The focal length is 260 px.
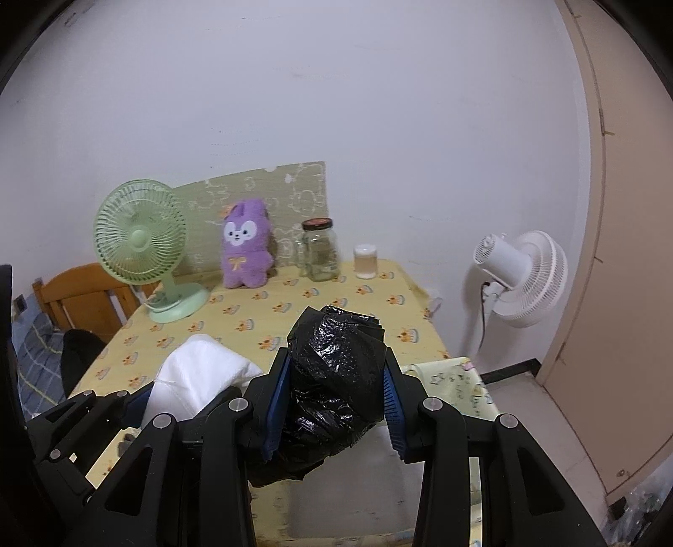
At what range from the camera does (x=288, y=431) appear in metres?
0.096

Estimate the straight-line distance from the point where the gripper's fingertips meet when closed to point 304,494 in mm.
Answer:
167

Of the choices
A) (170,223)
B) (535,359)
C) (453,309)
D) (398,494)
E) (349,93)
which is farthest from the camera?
(535,359)

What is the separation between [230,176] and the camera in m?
0.599

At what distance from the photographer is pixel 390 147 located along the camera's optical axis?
59.3 centimetres

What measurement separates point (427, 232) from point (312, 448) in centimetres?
71.1

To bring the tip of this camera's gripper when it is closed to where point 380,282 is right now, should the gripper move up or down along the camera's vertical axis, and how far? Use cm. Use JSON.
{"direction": "up", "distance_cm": 5.4}

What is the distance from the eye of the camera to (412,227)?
2.285 ft

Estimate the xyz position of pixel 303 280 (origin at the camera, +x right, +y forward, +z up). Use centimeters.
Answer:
(-7.6, 63.6, 2.3)

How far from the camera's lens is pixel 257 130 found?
1.804 ft

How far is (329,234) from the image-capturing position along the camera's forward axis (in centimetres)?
57.9

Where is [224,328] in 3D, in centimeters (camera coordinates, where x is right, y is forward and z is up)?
(-21.6, 47.4, -7.6)

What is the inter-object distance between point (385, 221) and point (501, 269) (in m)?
0.340

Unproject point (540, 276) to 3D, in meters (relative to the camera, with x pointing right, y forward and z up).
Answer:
(0.521, 0.503, 0.034)

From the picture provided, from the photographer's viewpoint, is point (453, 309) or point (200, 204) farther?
point (453, 309)

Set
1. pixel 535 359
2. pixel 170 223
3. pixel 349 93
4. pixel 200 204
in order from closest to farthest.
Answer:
pixel 170 223
pixel 349 93
pixel 200 204
pixel 535 359

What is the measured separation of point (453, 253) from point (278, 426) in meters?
0.781

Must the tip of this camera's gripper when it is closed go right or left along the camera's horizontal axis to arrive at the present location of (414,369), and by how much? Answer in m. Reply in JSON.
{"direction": "right", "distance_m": 0.073}

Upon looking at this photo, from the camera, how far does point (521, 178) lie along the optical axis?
62.6 centimetres

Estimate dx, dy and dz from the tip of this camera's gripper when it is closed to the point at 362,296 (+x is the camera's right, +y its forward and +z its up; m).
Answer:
(0.058, 0.415, 0.024)

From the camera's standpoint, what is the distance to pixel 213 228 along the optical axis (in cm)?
65.9

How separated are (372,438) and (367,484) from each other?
57 mm

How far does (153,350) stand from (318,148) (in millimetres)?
600

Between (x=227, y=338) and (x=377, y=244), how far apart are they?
470 millimetres

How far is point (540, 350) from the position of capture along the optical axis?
39.49 inches

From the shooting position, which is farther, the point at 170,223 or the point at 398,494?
the point at 170,223

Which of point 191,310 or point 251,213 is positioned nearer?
point 191,310
